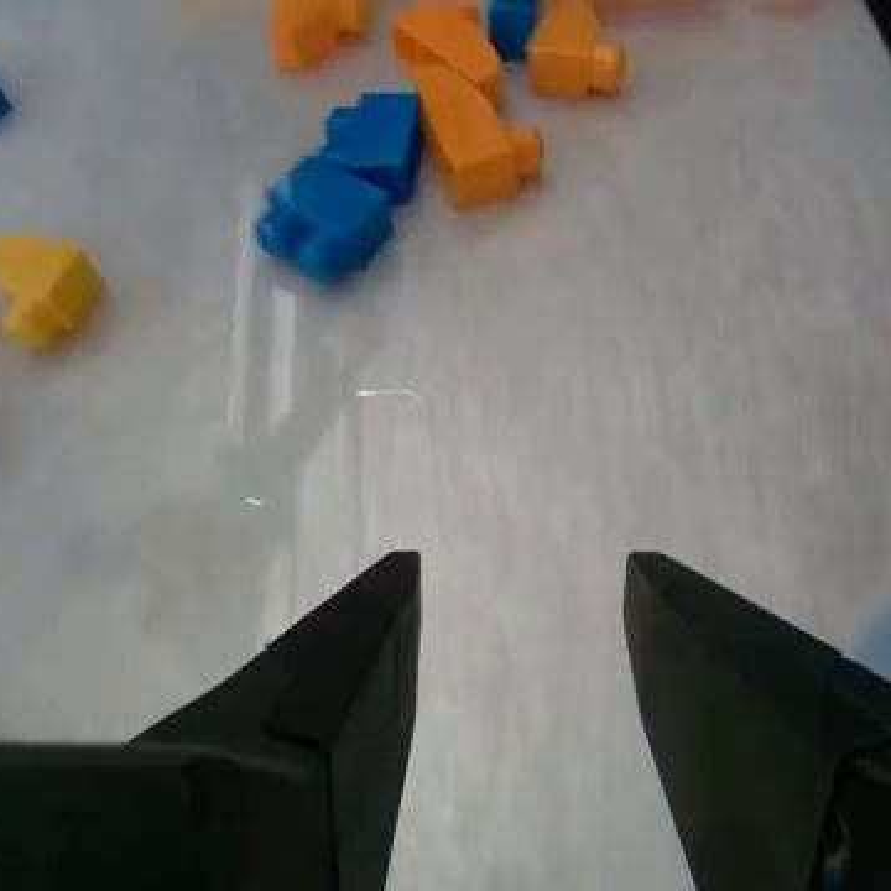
[request] Tell me the width of the blue studded plastic brick located at (377, 127) in the real world. Round it. Say it as you would aloud.
[reply] six centimetres
[request] Please report the distance between the lens and the blue studded plastic brick located at (377, 127). Round it. Say it as you would aloud.
[reply] forty-seven centimetres
